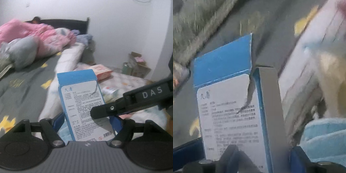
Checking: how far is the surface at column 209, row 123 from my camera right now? 15.6 cm
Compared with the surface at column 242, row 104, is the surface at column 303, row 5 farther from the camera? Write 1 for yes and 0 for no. 1
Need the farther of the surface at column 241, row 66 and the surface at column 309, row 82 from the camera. the surface at column 309, row 82
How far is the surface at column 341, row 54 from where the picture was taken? 33.3 cm
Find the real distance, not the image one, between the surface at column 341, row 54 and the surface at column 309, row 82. 6.6 cm
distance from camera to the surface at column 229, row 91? 14.9 cm
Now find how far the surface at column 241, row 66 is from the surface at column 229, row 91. 1.7 cm
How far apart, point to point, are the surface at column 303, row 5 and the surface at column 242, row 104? 35.3 cm
